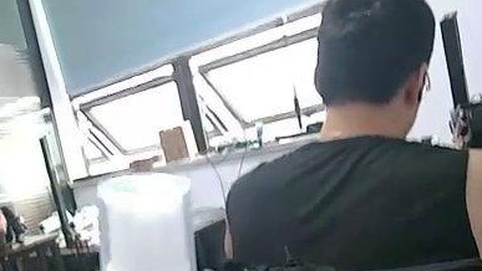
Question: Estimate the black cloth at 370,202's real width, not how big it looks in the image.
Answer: 18.1 centimeters

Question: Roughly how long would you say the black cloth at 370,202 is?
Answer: 32.3 centimeters

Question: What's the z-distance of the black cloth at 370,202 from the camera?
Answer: 72.7 centimeters

